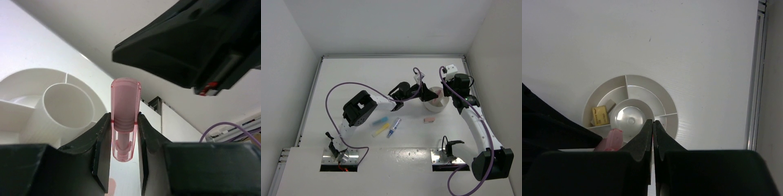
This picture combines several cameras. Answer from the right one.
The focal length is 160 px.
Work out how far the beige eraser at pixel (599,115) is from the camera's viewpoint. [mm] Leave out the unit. 261
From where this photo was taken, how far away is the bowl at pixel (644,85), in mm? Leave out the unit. 266
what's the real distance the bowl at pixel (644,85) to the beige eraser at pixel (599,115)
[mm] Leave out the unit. 89
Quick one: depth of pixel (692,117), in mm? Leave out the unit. 362
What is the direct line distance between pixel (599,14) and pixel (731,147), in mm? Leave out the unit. 427
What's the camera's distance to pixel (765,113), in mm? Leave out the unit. 419
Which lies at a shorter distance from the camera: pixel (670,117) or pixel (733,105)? pixel (670,117)
